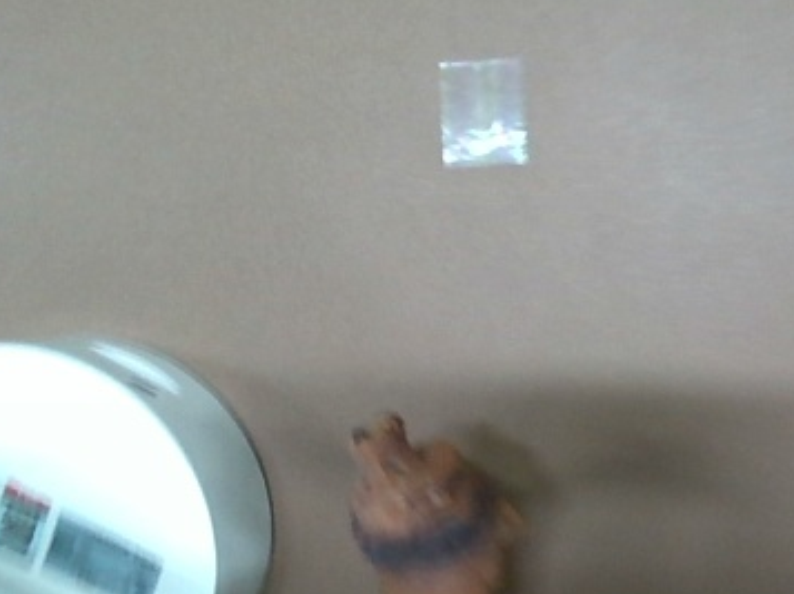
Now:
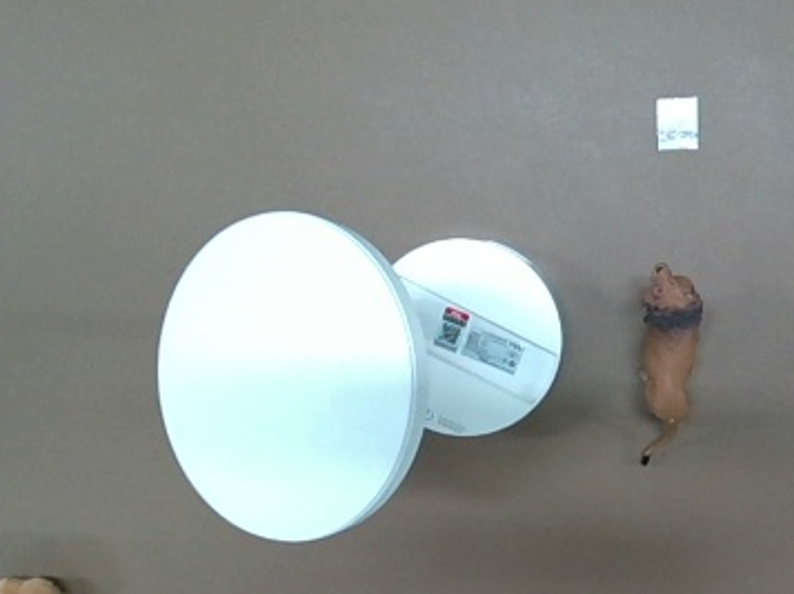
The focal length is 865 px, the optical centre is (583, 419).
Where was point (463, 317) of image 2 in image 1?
[38, 504]
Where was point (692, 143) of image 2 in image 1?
[514, 152]
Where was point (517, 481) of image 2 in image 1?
out of view
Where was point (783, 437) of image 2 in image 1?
out of view
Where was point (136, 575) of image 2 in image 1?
out of view
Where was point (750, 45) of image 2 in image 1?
out of view
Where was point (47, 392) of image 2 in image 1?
out of view
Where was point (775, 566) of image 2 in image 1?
out of view
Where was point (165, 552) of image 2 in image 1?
out of view
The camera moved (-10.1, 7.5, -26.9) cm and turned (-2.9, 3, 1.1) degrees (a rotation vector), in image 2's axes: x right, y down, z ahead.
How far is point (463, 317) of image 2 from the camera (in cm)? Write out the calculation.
Match in image 1: (38, 504)
Lens distortion: small
Without the rotation = (38, 504) rotated by (2.9, -3, -1.1) degrees = (-24, 473)
Parallax in x = -24 - 463 = -487 px
Pixels from centre = -24 - 583 = -607 px
Depth = (focal length × move right - pixels from centre × move ahead) / parallax = (865 × (-10.1) - (-607) × (-26.9)) / (-487) = (-8736.5 - 16328.3) / (-487) = -25064.8 / (-487) = 51.5 cm
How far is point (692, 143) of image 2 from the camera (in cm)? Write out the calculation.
Match in image 1: (514, 152)
Lens distortion: small
Without the rotation = (514, 152) rotated by (2.9, -3, -1.1) degrees = (461, 103)
Parallax in x = 461 - 692 = -231 px
Pixels from centre = 461 - 583 = -122 px
Depth = (focal length × move right - pixels from centre × move ahead) / parallax = (865 × (-10.1) - (-122) × (-26.9)) / (-231) = (-8736.5 - 3281.8) / (-231) = -12018.3 / (-231) = 52.0 cm
